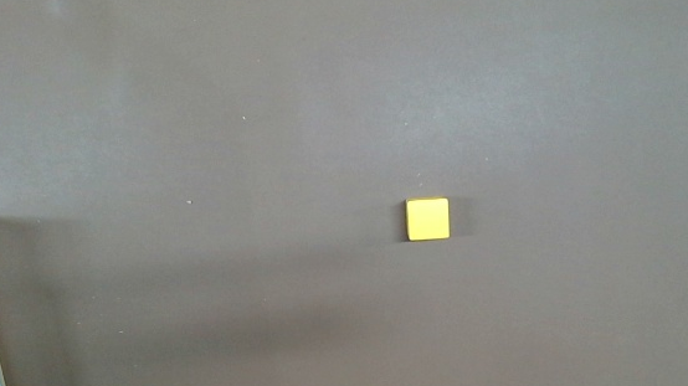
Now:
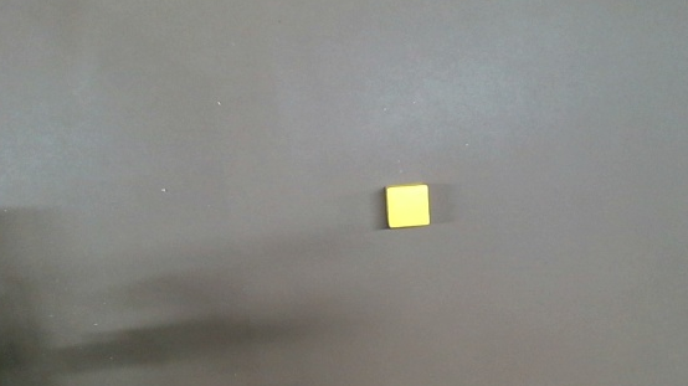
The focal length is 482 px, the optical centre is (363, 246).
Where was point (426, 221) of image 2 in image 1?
[446, 234]
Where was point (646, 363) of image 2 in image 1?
[669, 379]
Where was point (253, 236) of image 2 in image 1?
[275, 247]
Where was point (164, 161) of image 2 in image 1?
[190, 174]
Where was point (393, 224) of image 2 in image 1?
[413, 236]
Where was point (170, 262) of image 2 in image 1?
[194, 272]
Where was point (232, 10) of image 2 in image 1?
[258, 28]
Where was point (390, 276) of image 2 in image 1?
[409, 288]
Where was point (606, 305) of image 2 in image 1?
[628, 320]
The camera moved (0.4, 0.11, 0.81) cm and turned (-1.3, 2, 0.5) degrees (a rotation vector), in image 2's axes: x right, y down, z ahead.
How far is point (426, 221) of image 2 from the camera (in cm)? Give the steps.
Same point in image 1: (446, 234)
Lens distortion: small
With the camera's turn undone = (446, 234) rotated by (1.3, -2, -0.5) degrees = (429, 222)
Parallax in x = 429 - 426 = 3 px, too small to triangulate
Depth by eye ~ 60.0 cm
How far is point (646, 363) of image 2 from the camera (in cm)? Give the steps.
Same point in image 1: (669, 379)
Lens distortion: small
With the camera's turn undone = (669, 379) rotated by (1.3, -2, -0.5) degrees = (645, 362)
Parallax in x = 645 - 646 = -1 px, too small to triangulate
Depth by eye ~ 68.0 cm
